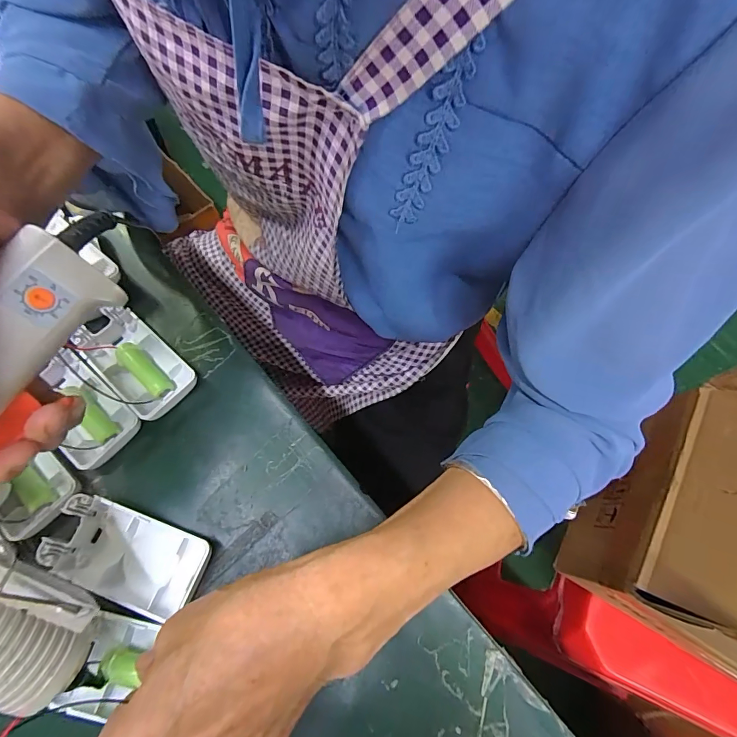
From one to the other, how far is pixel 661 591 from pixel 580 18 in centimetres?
38.9

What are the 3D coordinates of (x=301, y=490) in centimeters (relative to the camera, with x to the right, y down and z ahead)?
(-4.4, 8.0, 25.9)

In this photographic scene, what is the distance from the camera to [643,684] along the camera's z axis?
42.2 centimetres

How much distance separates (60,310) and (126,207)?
0.693 ft

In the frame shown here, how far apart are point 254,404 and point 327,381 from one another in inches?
8.96

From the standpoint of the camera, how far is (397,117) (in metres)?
0.168

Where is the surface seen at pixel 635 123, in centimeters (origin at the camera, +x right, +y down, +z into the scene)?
(9.4, -8.7, 13.9)

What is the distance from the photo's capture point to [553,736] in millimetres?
210

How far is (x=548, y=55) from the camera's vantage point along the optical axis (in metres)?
0.135

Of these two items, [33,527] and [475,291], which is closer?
[33,527]

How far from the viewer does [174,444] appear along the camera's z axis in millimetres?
271

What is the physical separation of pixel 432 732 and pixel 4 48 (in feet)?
1.453

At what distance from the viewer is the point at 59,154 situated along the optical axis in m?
0.216

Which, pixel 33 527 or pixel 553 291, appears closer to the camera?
pixel 553 291

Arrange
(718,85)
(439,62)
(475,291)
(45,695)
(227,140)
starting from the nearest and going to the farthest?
(718,85) < (439,62) < (45,695) < (227,140) < (475,291)

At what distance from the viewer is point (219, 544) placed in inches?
9.69

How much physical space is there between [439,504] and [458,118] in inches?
6.82

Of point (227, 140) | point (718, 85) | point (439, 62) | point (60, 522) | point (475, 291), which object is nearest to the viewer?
point (718, 85)

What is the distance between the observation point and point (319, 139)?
202 mm

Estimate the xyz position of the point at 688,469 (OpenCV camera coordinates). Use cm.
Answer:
(29.1, 9.2, 35.8)

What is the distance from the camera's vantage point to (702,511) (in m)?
0.332

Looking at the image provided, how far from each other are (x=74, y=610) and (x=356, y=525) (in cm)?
14.6

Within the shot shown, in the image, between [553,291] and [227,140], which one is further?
[227,140]
